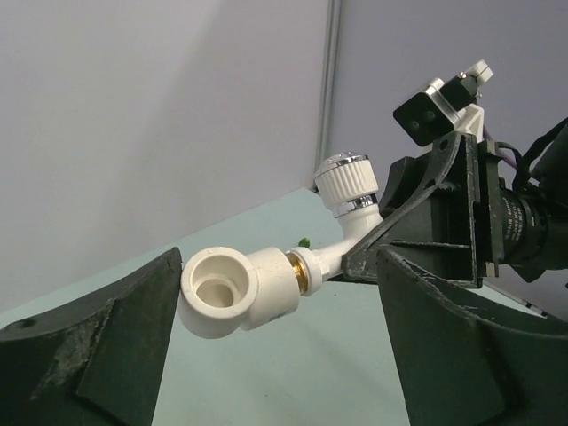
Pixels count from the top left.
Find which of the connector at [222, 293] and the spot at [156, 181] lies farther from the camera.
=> The spot at [156, 181].
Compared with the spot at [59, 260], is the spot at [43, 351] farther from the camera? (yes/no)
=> No.
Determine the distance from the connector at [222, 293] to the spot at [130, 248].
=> 69.0 centimeters.
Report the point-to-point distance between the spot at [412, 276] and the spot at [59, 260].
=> 75.5 centimeters.
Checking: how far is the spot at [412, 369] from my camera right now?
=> 11.4 centimeters.
